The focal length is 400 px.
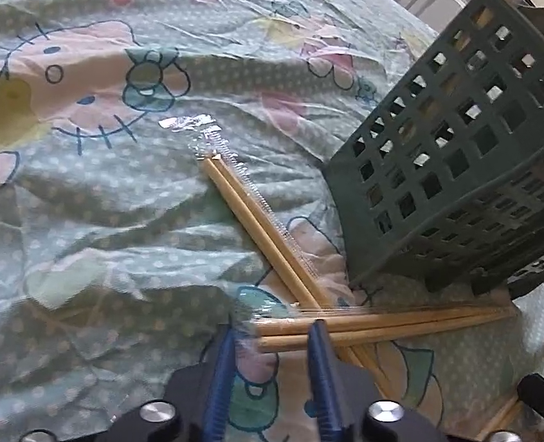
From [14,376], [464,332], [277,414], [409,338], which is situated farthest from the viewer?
[464,332]

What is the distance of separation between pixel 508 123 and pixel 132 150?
0.13 m

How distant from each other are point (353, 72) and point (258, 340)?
20.6 centimetres

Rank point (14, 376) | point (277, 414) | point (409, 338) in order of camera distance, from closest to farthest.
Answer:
point (14, 376) < point (277, 414) < point (409, 338)

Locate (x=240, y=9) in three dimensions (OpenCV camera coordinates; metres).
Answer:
(-0.021, -0.145, 0.243)

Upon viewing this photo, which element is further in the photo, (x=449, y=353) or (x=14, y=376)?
(x=449, y=353)

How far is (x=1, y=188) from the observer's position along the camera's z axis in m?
0.11

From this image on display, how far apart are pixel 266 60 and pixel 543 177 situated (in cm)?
15.1

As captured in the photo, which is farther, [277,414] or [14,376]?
[277,414]

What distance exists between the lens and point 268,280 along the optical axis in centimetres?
14.4

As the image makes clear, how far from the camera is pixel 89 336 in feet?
0.33

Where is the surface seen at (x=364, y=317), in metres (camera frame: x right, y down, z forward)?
(0.037, 0.039, 0.154)

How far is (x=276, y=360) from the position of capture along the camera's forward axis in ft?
0.42

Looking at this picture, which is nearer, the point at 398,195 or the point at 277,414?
the point at 277,414

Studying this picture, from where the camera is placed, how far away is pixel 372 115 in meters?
0.18

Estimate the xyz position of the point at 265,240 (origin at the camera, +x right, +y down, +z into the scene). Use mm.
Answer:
(-2, 7, 149)

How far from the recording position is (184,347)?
0.12m

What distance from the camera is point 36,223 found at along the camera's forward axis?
0.356ft

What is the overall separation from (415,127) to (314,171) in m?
0.06

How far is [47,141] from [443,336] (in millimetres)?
197

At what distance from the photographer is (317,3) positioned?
12.54 inches

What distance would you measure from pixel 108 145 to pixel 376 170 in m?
0.11

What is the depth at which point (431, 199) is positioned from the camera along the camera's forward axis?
0.456ft
